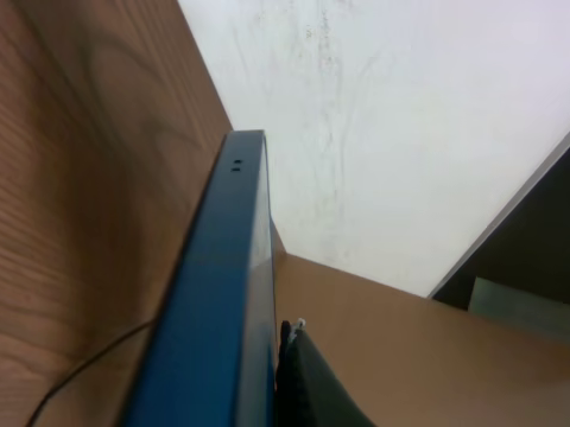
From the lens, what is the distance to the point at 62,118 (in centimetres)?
27.4

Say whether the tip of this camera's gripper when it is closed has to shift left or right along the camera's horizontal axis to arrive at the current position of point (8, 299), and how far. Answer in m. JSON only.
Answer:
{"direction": "left", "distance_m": 0.200}

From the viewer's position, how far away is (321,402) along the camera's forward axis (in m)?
0.06

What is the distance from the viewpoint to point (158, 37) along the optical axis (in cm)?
34.4

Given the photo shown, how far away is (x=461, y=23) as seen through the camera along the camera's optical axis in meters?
0.28

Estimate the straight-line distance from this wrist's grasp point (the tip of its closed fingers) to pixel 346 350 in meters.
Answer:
0.86

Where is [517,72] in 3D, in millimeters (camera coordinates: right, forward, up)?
(181, 311, 110)

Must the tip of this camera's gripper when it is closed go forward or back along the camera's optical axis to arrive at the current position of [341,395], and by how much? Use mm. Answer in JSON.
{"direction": "back", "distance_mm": 30}

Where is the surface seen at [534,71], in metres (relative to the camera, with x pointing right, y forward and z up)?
(0.191, 0.305, 0.109)

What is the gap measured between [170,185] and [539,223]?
1.682ft

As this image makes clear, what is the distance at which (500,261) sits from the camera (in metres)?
0.74

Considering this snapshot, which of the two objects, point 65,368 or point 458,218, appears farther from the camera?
point 458,218

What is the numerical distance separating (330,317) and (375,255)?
0.731 feet

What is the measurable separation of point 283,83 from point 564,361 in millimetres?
822

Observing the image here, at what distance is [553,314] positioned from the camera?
33.27 inches

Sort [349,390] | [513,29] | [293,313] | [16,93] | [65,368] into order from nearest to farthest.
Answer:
[349,390] < [16,93] < [513,29] < [65,368] < [293,313]

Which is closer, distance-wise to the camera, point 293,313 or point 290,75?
point 290,75

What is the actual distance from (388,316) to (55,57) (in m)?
0.83

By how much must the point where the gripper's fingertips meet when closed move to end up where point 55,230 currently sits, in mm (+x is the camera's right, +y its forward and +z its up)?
(-178, 203, 20)

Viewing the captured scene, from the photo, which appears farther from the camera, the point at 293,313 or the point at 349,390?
the point at 293,313

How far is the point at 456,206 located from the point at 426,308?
442 mm

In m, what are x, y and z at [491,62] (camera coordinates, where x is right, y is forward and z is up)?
(0.160, 0.308, 0.118)

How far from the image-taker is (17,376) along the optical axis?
30.1 cm

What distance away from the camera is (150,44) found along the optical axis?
1.107 ft

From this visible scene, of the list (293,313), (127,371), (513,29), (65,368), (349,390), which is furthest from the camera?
(293,313)

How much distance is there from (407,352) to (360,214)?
15.85 inches

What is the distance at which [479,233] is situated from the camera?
0.56m
